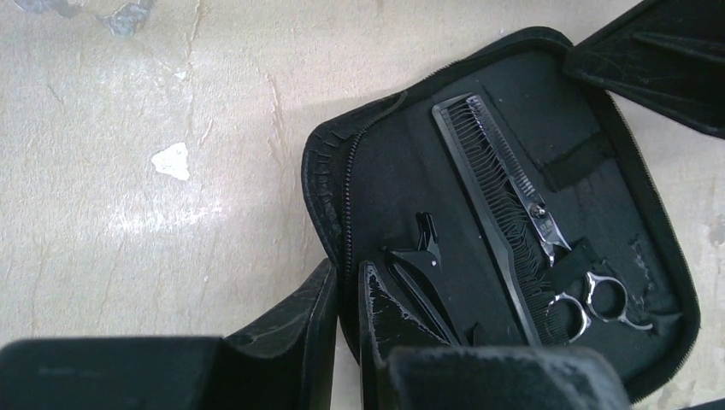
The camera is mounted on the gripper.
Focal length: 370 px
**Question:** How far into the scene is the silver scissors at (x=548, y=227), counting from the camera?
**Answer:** 20.2 cm.

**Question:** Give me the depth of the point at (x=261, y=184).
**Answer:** 18.0 cm.

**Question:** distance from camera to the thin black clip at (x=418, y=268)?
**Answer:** 18.6 cm.

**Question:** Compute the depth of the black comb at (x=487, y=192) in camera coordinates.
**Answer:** 19.7 cm.

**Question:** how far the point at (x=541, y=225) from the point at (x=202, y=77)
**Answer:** 19.2 cm.

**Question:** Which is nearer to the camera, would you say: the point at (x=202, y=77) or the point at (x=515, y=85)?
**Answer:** The point at (x=202, y=77).

